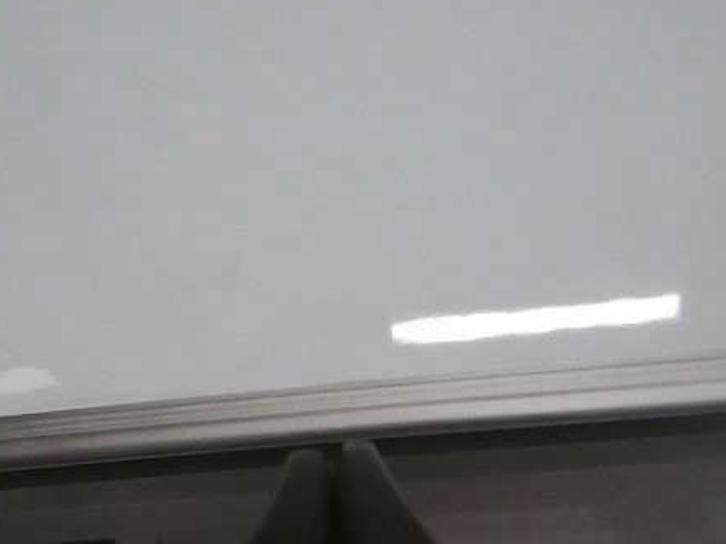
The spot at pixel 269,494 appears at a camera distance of 34.7 cm.
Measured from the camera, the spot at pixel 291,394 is 31.8 cm away.
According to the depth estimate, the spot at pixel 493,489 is 35.7 cm from the camera.
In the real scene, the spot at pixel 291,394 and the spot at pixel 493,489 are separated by 10.4 cm, point to point.
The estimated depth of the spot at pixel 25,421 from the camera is 33.1 cm.
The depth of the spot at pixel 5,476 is 33.5 cm.
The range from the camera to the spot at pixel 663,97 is 31.3 cm.
